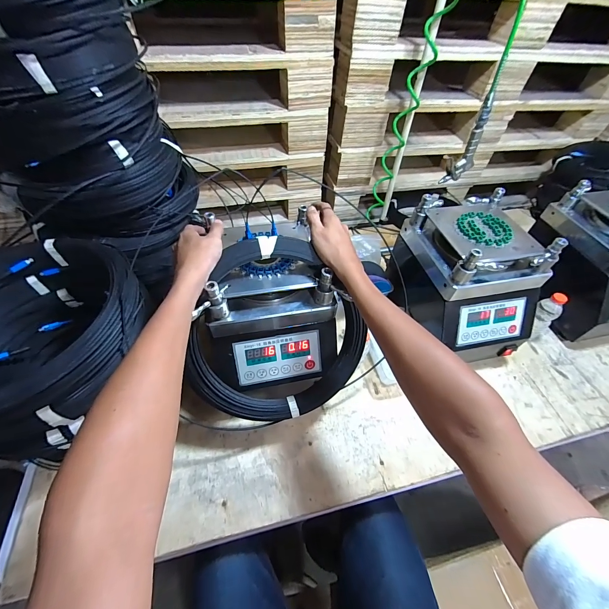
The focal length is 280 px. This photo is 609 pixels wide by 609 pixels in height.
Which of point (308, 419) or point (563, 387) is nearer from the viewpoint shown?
point (308, 419)

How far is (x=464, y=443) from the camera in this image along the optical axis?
10.39 inches

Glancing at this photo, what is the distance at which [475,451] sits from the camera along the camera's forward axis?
0.830ft

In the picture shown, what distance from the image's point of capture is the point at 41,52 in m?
0.39

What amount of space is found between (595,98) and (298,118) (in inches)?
38.96

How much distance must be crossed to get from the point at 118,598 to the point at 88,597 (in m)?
0.02

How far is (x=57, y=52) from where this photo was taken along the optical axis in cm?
39.6

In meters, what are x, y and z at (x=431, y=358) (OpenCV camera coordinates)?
(0.137, 0.058, 0.305)

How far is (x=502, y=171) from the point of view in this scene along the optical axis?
1.04m

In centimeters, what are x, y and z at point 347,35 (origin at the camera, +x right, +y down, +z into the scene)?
(10.6, -66.8, 70.5)

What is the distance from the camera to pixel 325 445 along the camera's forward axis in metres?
0.56

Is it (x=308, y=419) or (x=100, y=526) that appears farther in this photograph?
(x=308, y=419)

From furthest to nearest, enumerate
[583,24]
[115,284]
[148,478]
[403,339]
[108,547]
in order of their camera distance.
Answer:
[583,24] > [115,284] > [403,339] > [148,478] > [108,547]

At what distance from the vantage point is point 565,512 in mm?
199

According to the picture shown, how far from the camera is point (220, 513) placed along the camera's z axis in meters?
0.48

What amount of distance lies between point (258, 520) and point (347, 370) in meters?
0.29

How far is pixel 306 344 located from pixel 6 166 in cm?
63.2

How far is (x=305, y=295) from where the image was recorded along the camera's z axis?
48.2 cm

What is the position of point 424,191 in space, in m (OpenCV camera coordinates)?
(0.459, -0.434, 1.090)

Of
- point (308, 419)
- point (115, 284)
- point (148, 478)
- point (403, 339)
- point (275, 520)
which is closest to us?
point (148, 478)

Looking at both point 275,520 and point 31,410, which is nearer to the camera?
point 31,410

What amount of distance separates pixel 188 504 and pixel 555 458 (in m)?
1.63

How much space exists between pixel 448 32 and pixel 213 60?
84.0 centimetres
